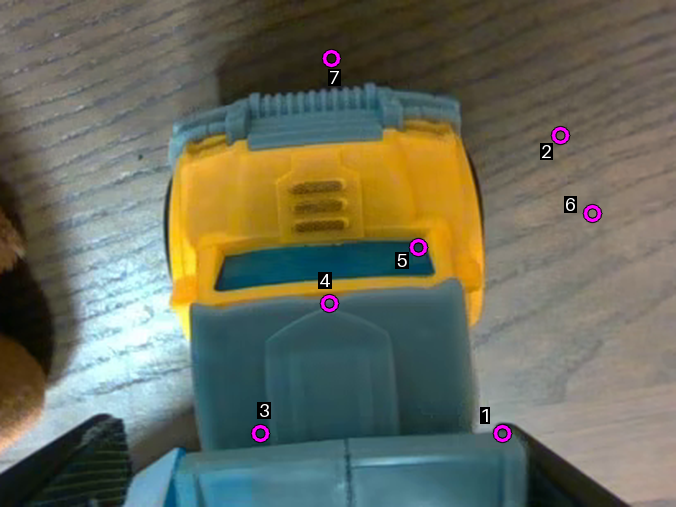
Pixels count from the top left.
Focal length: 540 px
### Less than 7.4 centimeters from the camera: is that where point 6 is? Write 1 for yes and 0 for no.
0

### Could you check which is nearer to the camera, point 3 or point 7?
point 3

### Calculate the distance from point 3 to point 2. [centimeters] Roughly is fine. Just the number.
10

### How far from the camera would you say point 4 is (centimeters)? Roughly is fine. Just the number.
8

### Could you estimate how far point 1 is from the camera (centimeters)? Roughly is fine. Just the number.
7

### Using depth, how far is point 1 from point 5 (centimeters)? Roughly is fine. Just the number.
3

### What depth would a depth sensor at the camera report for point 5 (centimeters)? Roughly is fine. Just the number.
9

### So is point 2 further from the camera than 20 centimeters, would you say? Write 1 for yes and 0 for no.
0

